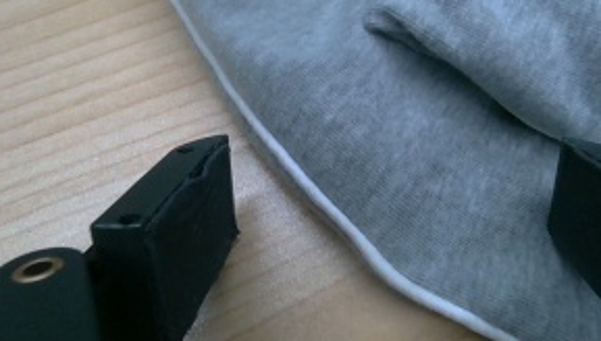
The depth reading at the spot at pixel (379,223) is 9 centimetres.
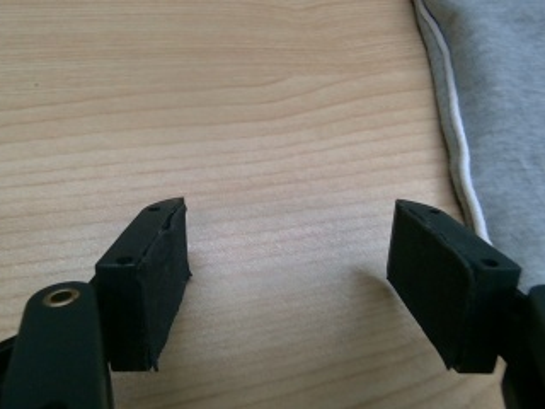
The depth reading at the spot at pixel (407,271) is 9 centimetres.
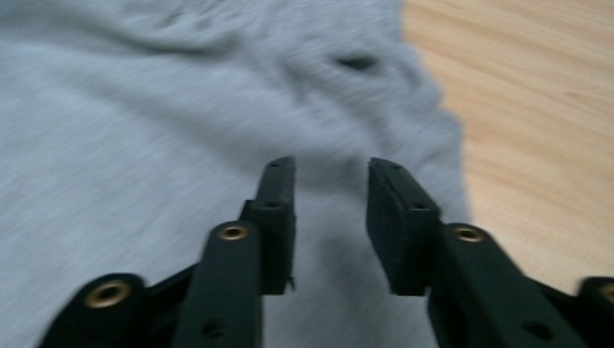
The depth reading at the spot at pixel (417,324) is 11 centimetres.
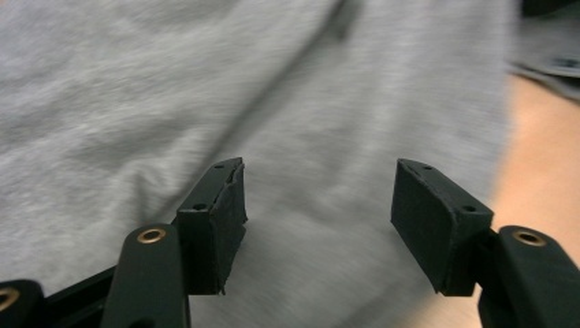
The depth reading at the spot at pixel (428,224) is 8 centimetres.
